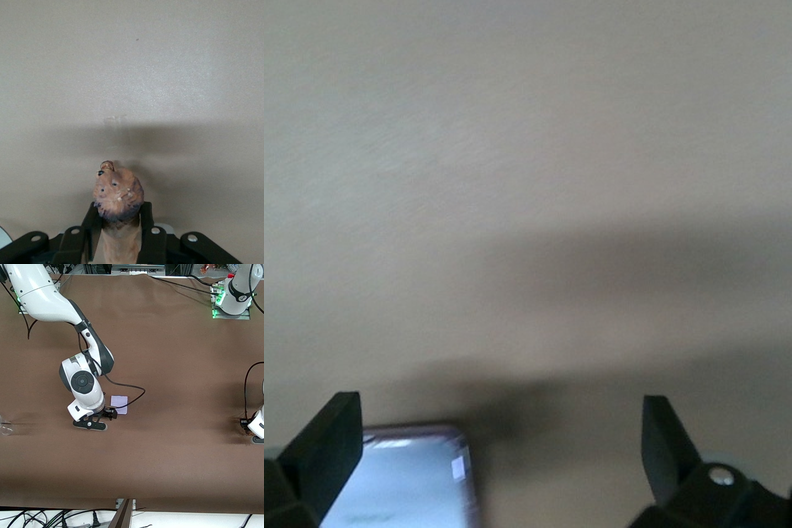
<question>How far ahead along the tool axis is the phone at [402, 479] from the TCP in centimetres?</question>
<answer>around 0.8cm</answer>
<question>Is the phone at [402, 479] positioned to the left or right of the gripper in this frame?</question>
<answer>left</answer>
